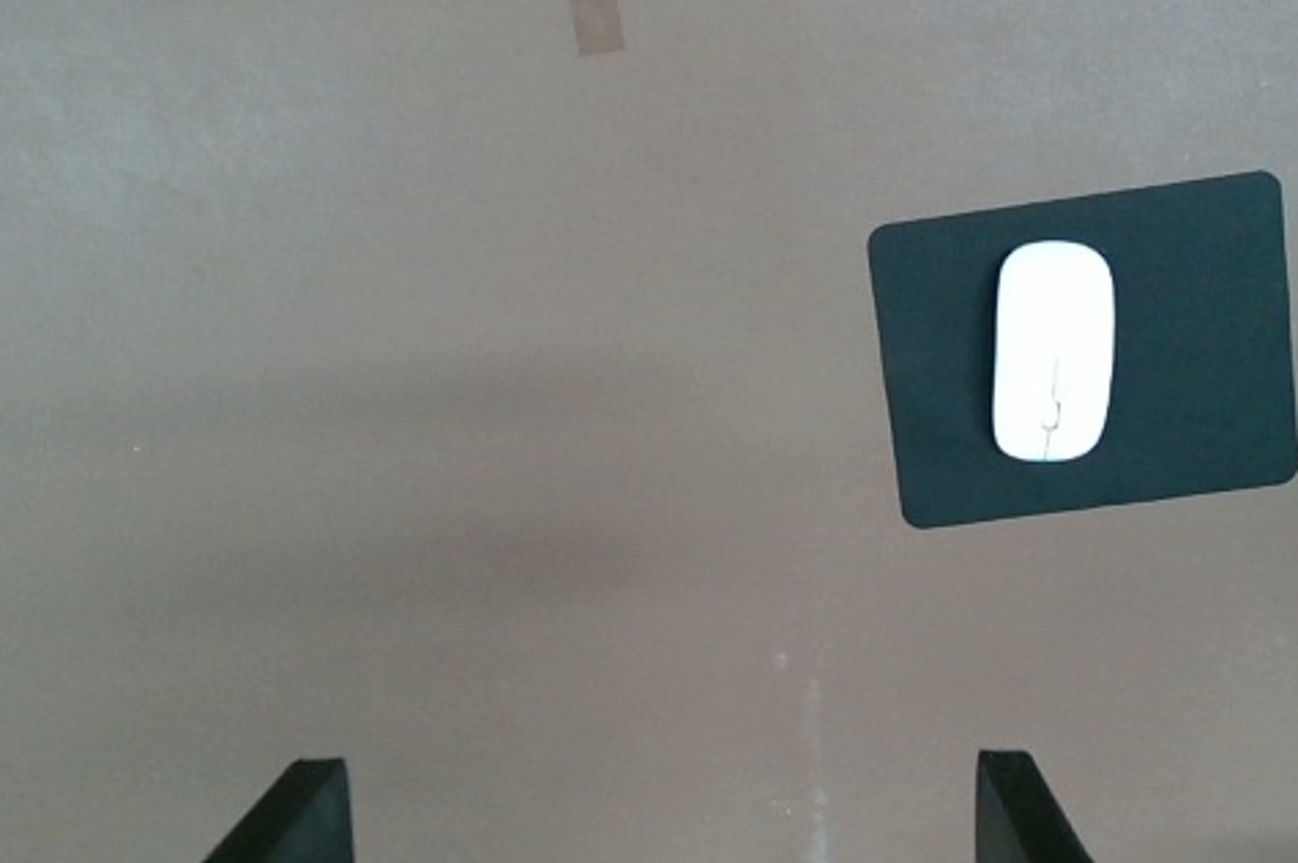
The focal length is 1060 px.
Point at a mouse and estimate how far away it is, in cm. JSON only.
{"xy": [1058, 288], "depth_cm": 52.0}
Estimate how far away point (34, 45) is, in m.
0.551
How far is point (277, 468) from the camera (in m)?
0.583
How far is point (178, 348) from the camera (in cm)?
57.4
